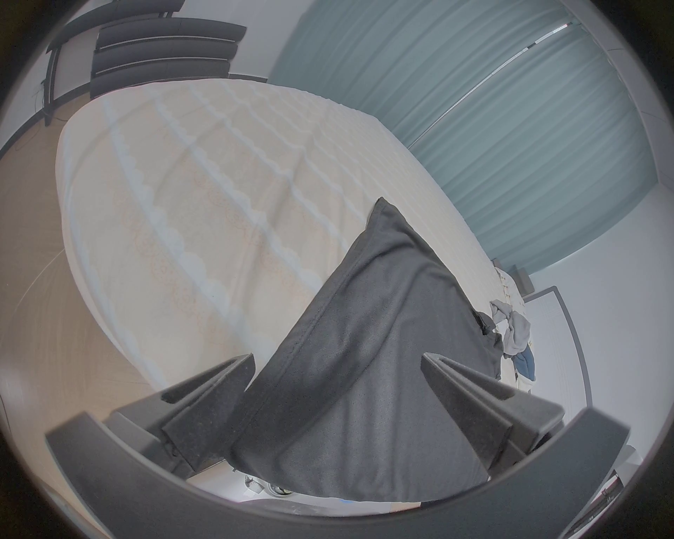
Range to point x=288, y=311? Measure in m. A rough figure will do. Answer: Point x=288, y=311 sits about 0.15m away.
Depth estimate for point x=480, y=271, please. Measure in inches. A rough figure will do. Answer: 28in.
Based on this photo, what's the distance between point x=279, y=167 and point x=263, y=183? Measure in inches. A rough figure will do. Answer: Straight line: 2in.
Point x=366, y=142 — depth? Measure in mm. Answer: Approximately 520mm.
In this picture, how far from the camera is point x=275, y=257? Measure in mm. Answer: The camera is 165mm from point x=275, y=257.
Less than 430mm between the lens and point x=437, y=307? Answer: Yes
